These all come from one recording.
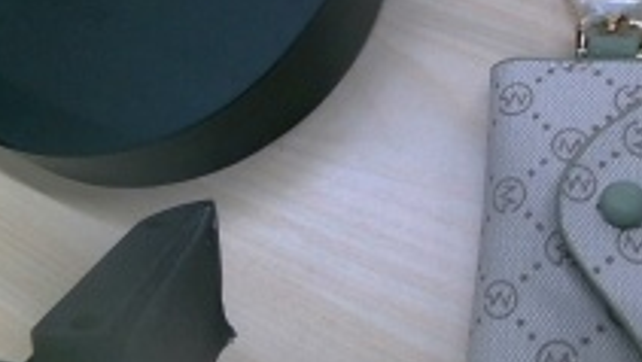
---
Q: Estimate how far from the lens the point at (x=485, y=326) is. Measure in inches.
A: about 5.7 inches
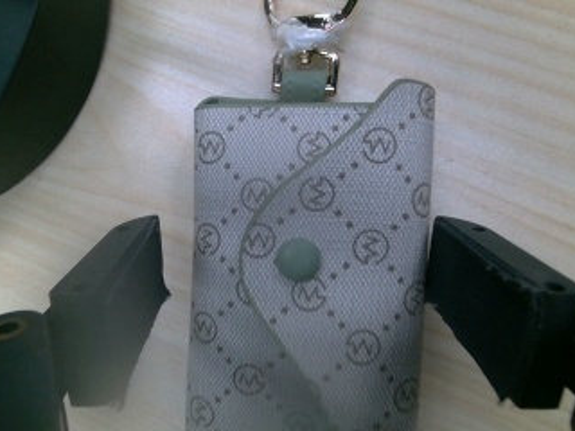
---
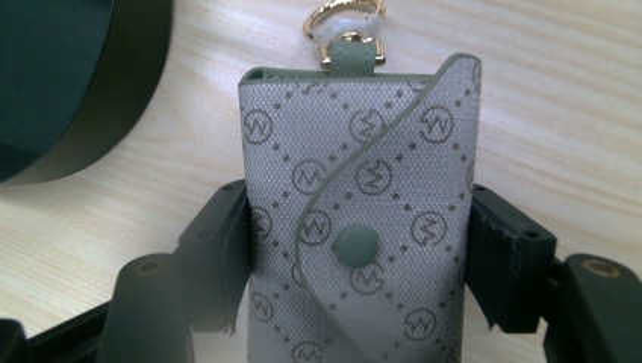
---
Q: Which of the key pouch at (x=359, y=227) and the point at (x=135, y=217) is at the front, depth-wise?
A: the key pouch at (x=359, y=227)
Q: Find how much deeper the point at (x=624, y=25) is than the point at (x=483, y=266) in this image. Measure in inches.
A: about 1.3 inches
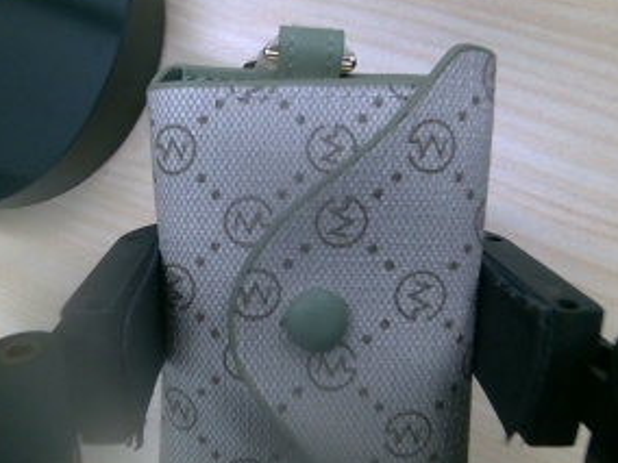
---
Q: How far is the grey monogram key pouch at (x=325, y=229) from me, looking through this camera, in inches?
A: about 3.0 inches
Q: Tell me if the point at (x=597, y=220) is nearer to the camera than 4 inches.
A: no
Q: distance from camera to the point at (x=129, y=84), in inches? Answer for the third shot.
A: about 4.6 inches
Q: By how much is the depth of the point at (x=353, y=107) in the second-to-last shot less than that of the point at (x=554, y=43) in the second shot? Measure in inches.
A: 1.5 inches
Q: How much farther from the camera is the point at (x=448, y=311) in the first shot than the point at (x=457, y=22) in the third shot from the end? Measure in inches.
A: 2.0 inches
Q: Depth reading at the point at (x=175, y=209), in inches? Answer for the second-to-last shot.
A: about 5.4 inches
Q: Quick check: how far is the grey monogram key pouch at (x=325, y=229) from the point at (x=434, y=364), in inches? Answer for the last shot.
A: about 1.1 inches
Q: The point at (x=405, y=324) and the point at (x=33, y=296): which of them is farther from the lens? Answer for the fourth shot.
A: the point at (x=33, y=296)
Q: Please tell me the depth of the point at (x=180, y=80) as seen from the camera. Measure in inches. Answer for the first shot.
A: about 8.1 inches
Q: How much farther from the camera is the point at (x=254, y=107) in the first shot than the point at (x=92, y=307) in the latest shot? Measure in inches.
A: 4.2 inches
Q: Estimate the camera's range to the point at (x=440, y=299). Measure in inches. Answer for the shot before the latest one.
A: about 3.1 inches
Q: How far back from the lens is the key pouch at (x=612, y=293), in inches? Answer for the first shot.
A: about 5.1 inches
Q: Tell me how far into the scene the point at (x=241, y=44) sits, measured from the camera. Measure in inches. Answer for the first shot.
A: about 8.0 inches
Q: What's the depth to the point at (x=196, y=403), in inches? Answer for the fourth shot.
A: about 3.2 inches
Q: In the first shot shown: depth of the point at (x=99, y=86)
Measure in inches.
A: about 8.4 inches
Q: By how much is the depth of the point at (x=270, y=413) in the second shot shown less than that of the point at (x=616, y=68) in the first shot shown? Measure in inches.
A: 2.0 inches
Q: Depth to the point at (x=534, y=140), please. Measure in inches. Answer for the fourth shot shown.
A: about 6.6 inches
